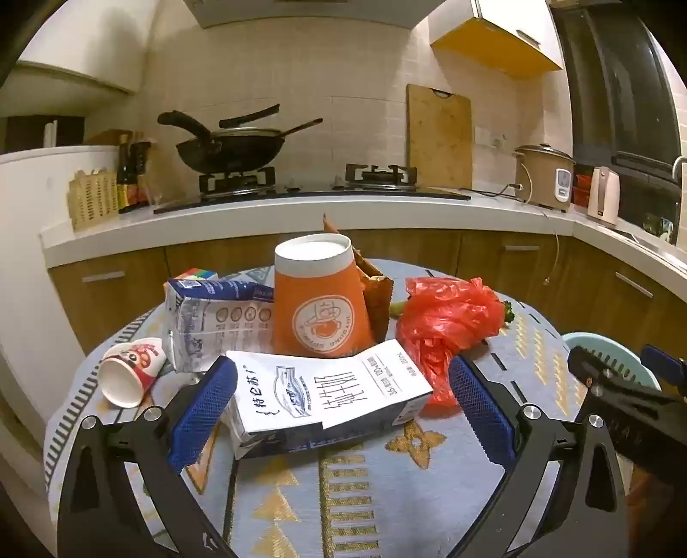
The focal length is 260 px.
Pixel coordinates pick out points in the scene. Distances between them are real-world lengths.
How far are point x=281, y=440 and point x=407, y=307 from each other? 152 mm
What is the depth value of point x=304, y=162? 917 mm
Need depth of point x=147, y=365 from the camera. 187 mm
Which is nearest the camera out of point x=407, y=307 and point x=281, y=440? Point x=281, y=440
